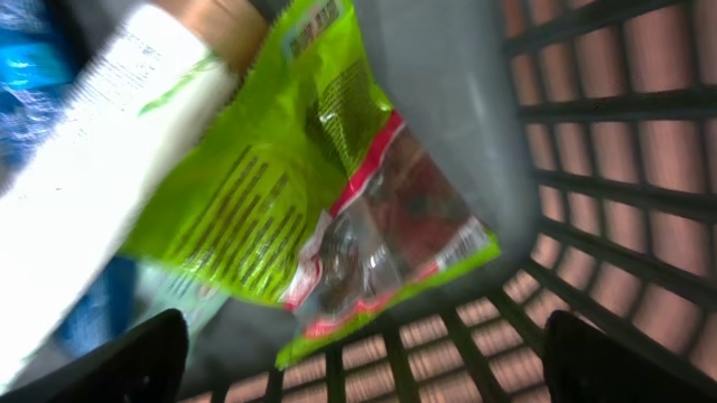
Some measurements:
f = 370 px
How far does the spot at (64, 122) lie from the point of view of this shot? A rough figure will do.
15 centimeters
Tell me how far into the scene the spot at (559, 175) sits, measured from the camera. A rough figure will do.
18 centimeters
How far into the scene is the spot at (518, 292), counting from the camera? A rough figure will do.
21 centimeters
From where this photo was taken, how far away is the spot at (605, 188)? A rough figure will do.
15 centimeters
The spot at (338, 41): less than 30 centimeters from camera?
yes
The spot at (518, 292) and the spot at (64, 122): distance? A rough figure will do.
23 centimeters
